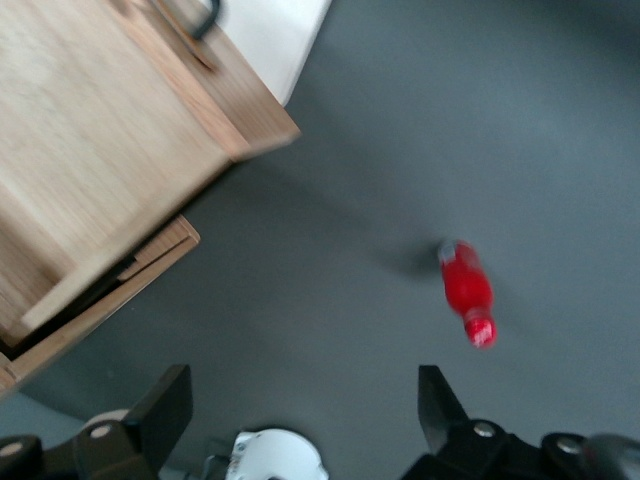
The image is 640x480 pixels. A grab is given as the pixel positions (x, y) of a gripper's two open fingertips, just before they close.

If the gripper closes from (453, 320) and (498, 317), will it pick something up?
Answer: Yes

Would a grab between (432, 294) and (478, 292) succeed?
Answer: No

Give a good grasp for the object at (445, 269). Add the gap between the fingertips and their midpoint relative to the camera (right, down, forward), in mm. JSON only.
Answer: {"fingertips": [[452, 336], [501, 298]], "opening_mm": 65, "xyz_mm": [156, 80, 396]}

